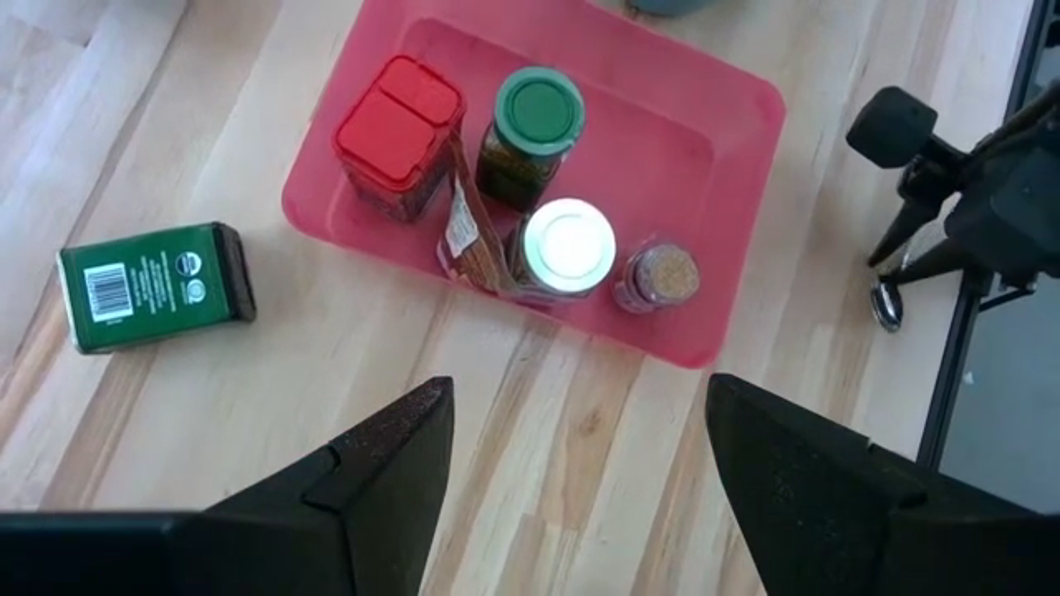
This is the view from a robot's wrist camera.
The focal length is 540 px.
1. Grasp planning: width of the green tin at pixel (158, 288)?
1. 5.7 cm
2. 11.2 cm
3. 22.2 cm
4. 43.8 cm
1.
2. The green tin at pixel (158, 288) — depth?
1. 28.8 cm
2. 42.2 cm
1.
